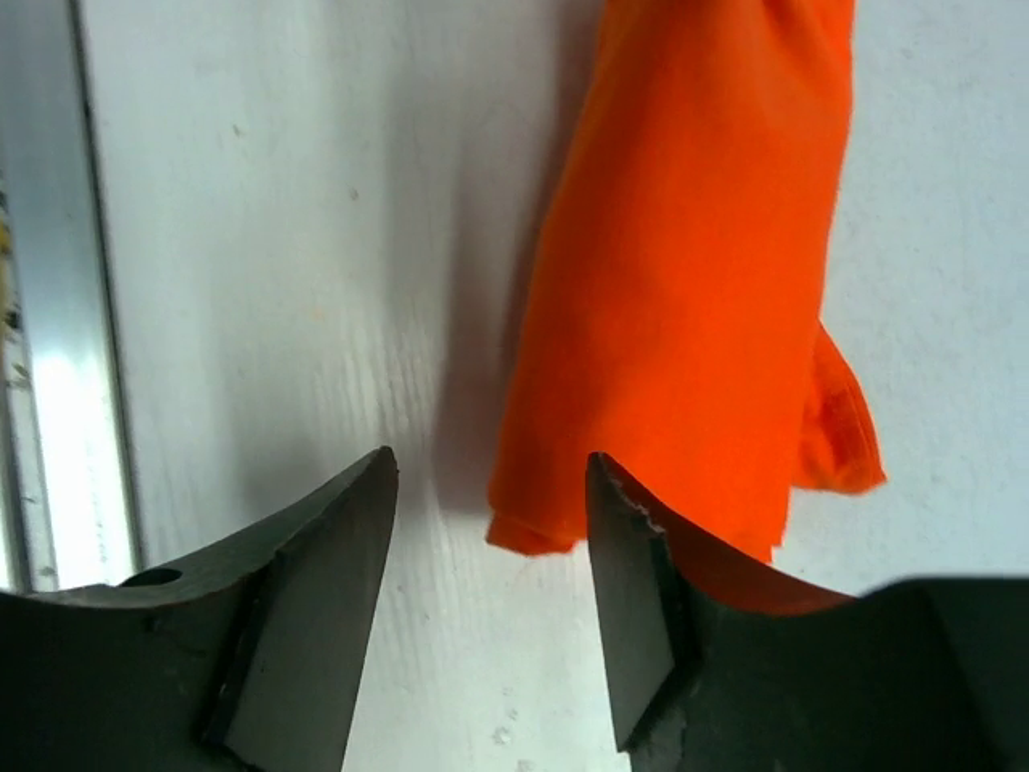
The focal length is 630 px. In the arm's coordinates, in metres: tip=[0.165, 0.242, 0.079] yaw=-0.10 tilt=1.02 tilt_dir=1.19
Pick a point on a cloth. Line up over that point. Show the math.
Cloth: at (677, 354)
Going straight down, the gripper lands at: (417, 458)
Gap right in the picture: about 0.059 m
Gap up in the picture: about 0.030 m
Picture right, in the arm's axes = (cos(yaw), sin(yaw)) = (cos(-0.10), sin(-0.10)) = (0.995, -0.100)
Picture up, in the arm's axes = (-sin(yaw), cos(yaw)) = (0.100, 0.995)
Move = gap right * picture right + gap up * picture up = 0.059 * (0.995, -0.100) + 0.030 * (0.100, 0.995) = (0.062, 0.024) m
New position = tip + move = (0.165, 0.242) + (0.062, 0.024) = (0.227, 0.266) m
Distance to move = sqrt(0.062^2 + 0.024^2) = 0.066 m
Lined up before moving (within 0.02 m)? 0.066 >= 0.02, so no
